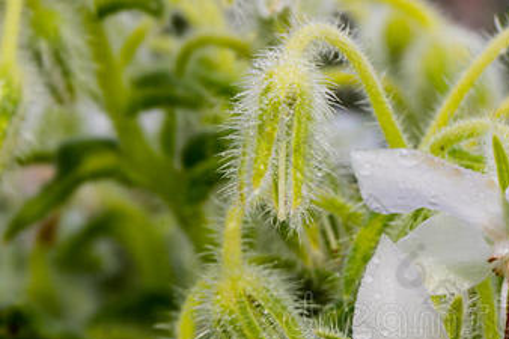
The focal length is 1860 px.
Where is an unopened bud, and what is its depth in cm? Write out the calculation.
Location: (280, 133)
Endpoints: (276, 216), (288, 56)
Span in pixels = sqrt((288 - 276)**2 + (216 - 56)**2) = 160 px
Physical span ~ 1.1 cm
Depth = focal length * physical span / span in pixels = 1860 * 1.1 / 160 = 12.8 cm
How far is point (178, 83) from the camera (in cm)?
14.8
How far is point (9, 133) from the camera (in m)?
0.134
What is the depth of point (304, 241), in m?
0.129
